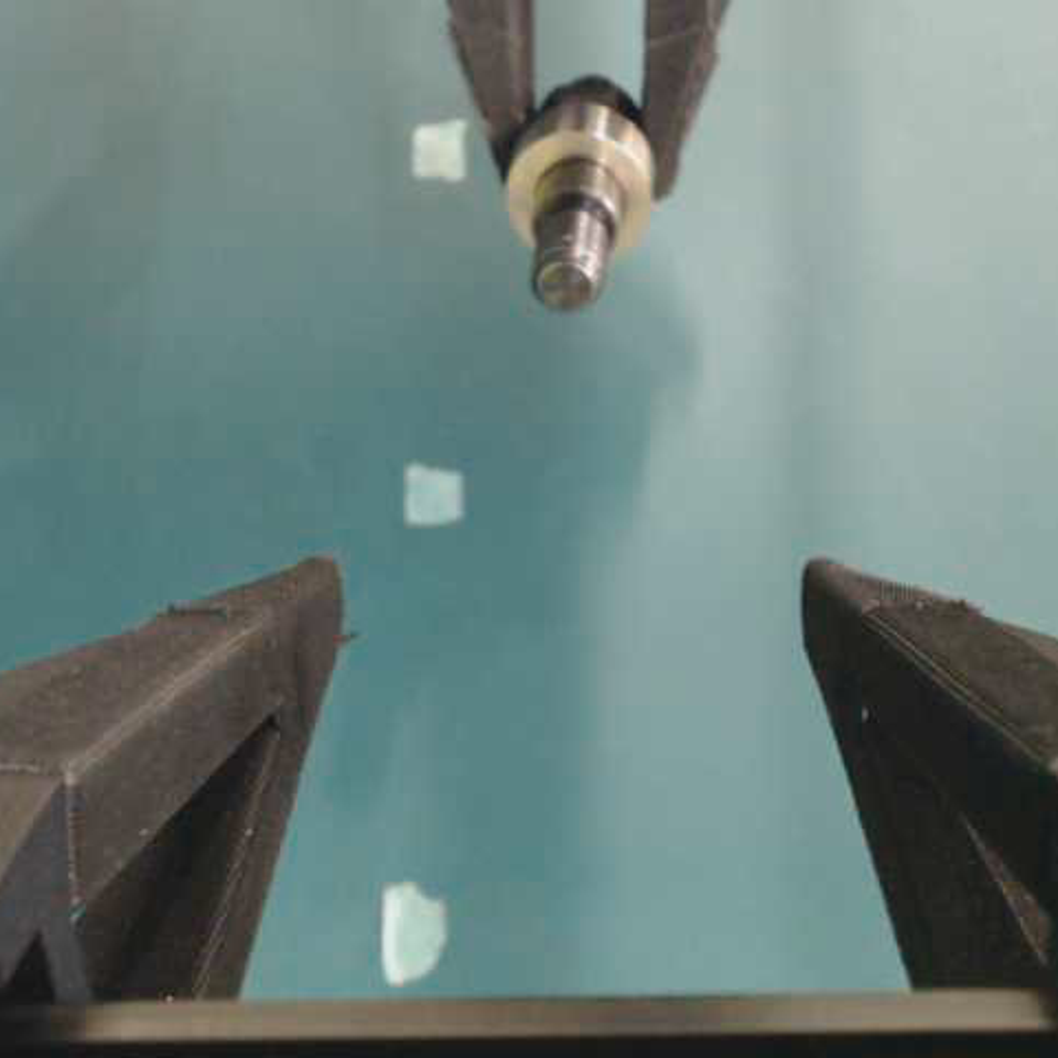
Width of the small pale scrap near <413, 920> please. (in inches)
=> The real width of the small pale scrap near <413, 920> is roughly 0.4 in.
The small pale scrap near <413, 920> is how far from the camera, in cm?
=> Looking through the camera, the small pale scrap near <413, 920> is about 24.3 cm away.
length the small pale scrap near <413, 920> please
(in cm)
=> The longest measurement of the small pale scrap near <413, 920> is around 1.7 cm.
